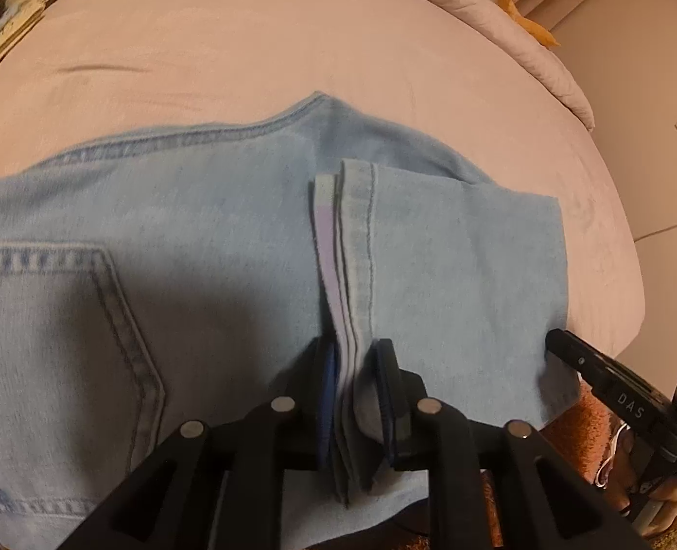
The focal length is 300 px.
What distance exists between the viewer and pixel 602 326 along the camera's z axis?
0.239 meters

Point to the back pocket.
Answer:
(63, 325)

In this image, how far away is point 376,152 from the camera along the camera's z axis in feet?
0.476

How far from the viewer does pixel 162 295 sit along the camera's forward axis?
0.298ft

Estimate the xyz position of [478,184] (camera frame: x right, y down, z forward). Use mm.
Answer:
(88, -57, 168)

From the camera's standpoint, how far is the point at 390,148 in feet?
0.484

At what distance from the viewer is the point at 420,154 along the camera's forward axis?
153 mm

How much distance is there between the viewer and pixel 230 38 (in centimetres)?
14.5

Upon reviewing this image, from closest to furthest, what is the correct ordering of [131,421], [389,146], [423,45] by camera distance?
[131,421], [389,146], [423,45]

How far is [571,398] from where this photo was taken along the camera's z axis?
0.569 feet

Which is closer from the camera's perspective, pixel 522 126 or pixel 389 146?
pixel 389 146

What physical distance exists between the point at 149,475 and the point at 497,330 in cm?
17.3

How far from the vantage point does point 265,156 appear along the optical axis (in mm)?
122

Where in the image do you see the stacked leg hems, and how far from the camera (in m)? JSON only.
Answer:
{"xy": [349, 267], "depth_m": 0.120}

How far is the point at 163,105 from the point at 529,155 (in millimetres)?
337

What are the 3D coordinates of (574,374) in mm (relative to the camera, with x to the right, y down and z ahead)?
(190, 82, 178)

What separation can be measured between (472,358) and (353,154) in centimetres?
12.1

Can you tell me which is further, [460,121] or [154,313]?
[460,121]

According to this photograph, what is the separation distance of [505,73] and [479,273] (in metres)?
0.448
